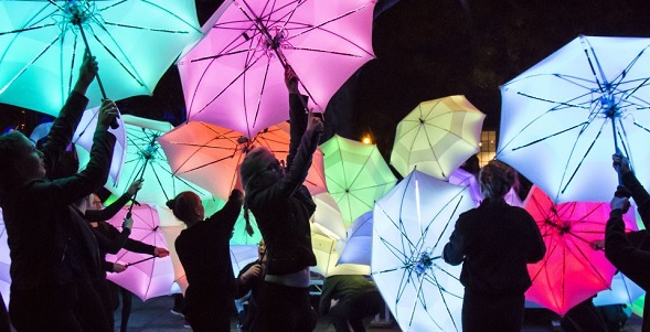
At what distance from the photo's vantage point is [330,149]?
28.2ft

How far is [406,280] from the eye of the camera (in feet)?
17.1

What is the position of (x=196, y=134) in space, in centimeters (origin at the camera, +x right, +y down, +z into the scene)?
(-128, -32, 677)

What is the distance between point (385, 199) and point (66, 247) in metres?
2.61

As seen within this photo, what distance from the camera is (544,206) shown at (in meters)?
5.54

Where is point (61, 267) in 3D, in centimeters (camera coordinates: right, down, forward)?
(-137, 53, 355)

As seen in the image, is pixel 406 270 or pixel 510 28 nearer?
pixel 406 270

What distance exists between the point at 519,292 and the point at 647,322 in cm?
88

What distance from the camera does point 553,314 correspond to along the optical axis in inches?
335

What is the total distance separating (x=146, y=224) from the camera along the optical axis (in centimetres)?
738

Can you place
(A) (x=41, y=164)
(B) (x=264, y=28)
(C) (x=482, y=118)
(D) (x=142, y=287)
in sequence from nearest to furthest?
(A) (x=41, y=164) → (B) (x=264, y=28) → (D) (x=142, y=287) → (C) (x=482, y=118)

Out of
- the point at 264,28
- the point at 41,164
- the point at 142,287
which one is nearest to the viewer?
the point at 41,164

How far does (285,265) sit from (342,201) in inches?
178

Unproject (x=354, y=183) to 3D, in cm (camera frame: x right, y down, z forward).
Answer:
(37, 22, 840)

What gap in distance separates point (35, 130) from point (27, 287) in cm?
487

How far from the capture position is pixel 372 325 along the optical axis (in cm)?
890

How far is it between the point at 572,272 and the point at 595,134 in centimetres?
137

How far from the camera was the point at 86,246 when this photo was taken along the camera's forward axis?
4184mm

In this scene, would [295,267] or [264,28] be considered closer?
[295,267]

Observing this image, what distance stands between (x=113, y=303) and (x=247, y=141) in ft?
6.47

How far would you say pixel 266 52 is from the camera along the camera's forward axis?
209 inches

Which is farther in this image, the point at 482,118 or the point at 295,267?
the point at 482,118

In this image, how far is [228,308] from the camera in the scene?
5130 mm
